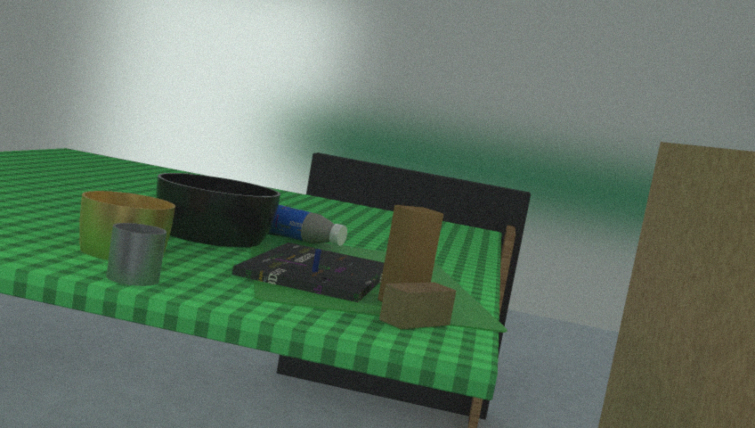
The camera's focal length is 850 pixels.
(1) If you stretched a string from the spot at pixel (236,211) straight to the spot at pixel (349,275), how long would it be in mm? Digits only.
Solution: 185
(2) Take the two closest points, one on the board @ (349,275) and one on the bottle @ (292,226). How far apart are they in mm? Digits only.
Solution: 67
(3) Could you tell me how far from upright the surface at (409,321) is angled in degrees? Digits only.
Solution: 0
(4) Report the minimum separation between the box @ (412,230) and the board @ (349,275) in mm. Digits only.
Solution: 16
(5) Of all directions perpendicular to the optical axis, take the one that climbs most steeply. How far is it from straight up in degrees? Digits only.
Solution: 7
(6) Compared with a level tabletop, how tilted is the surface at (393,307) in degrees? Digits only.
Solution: 90
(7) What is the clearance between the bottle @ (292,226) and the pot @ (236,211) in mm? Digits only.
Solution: 27
